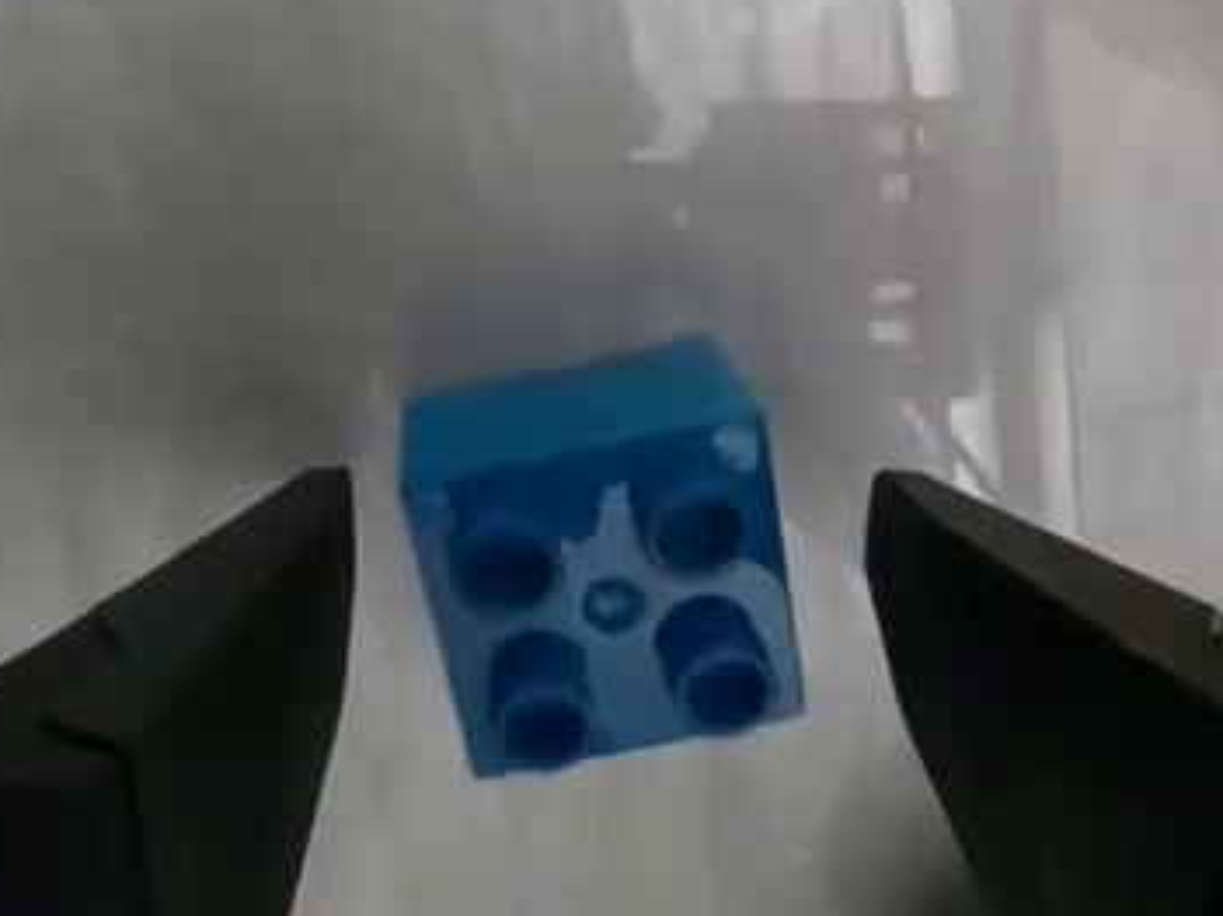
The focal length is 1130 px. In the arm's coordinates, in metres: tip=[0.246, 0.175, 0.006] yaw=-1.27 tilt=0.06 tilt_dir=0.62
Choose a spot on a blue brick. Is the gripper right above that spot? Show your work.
Blue brick: pixel (587, 482)
Where the gripper would land: (617, 522)
Error right in the image: about -0.004 m
Error up in the image: about 0.008 m
Image right, in the arm's axes = (cos(yaw), sin(yaw)) = (cos(-1.27), sin(-1.27)) = (0.296, -0.955)
Image up, in the arm's axes = (-sin(yaw), cos(yaw)) = (0.955, 0.296)
Move = error right * image right + error up * image up = -0.004 * (0.296, -0.955) + 0.008 * (0.955, 0.296) = (0.006, 0.006) m
Target = tip + move = (0.246, 0.175) + (0.006, 0.006) = (0.252, 0.181) m
Length of the move = sqrt(0.006^2 + 0.006^2) = 0.008 m
Lined up (within 0.02 m)? 0.008 < 0.02, so yes
